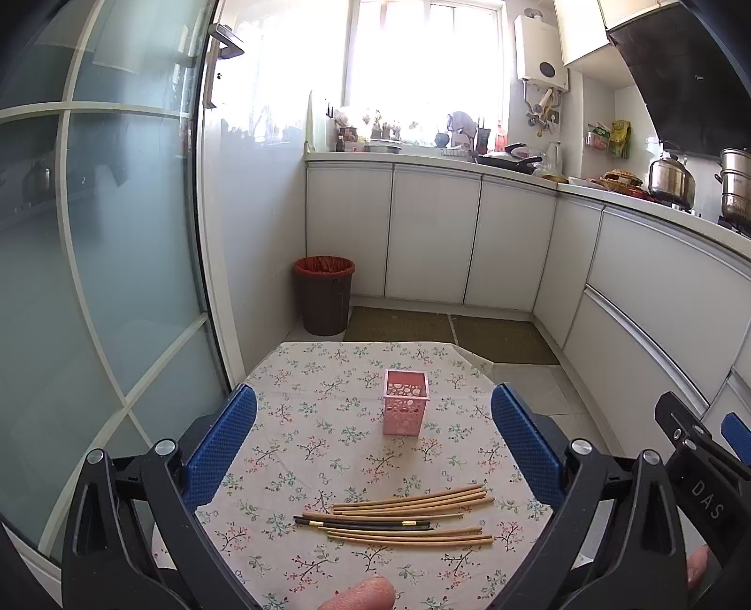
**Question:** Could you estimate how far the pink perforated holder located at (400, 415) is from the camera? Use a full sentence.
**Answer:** The pink perforated holder located at (400, 415) sits 47.1 centimetres from the camera.

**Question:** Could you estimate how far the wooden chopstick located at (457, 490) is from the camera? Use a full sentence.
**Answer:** The wooden chopstick located at (457, 490) sits 38.2 centimetres from the camera.

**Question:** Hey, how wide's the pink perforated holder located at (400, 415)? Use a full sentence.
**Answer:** Measured across, the pink perforated holder located at (400, 415) comes to 7.1 centimetres.

